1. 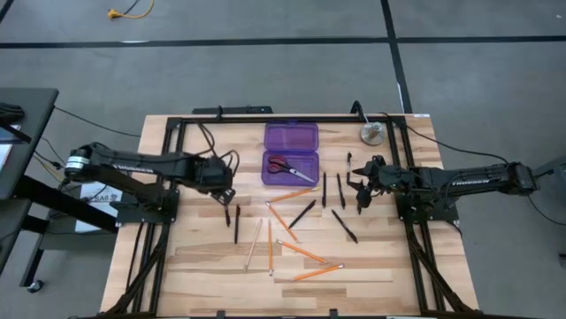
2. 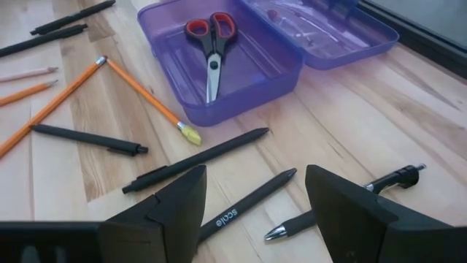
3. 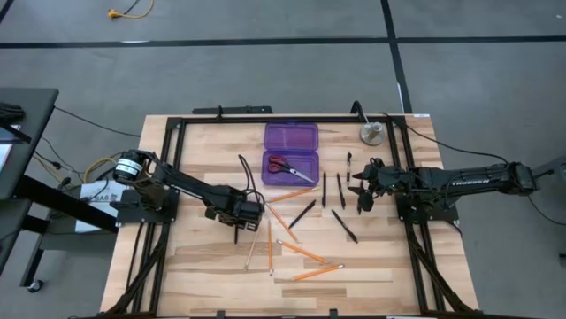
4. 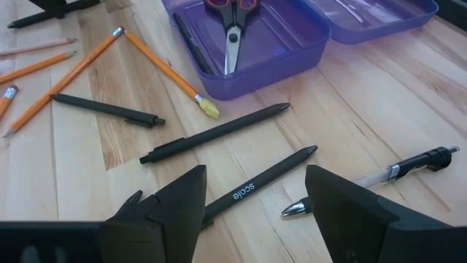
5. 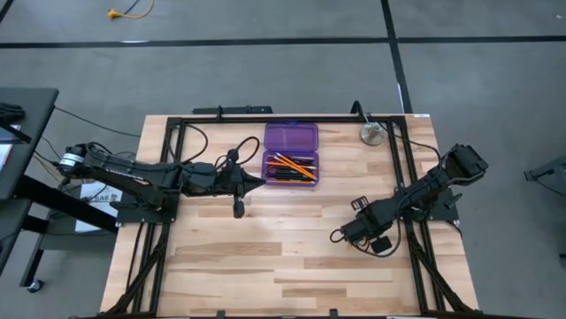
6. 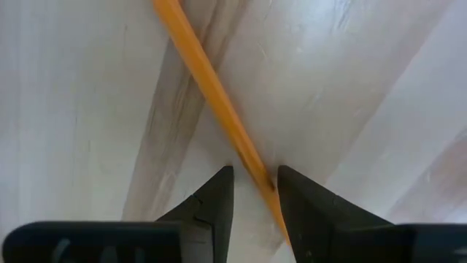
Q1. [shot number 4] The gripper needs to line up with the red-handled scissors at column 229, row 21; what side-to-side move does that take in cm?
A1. Left: 1.9cm

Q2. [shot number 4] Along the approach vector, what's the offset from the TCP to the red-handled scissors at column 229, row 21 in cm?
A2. ~22.8cm

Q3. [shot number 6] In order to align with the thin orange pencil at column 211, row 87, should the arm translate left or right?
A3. Left

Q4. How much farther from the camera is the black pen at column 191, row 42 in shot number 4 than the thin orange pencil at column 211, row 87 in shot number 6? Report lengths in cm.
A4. 19.7cm

